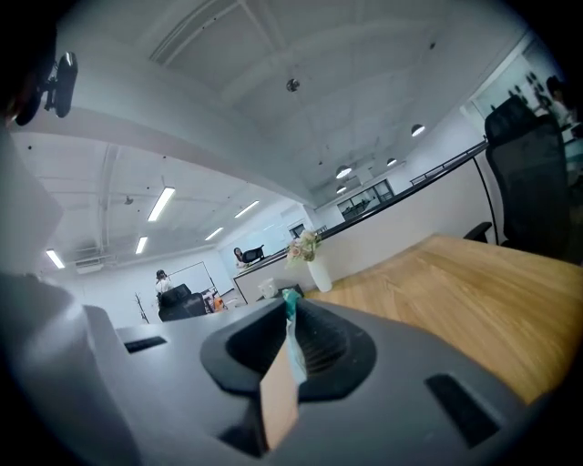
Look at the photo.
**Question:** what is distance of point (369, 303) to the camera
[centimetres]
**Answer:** It's about 38.2 centimetres away.

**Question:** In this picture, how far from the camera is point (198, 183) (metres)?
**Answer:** Looks like 3.113 metres.

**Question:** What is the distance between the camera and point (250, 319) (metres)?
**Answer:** Approximately 0.069 metres.

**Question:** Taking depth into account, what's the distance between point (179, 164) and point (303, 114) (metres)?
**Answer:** It's about 2.924 metres.

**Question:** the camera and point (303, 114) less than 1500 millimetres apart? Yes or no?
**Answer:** No

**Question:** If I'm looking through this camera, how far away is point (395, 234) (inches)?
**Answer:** I'd say 22.8 inches.

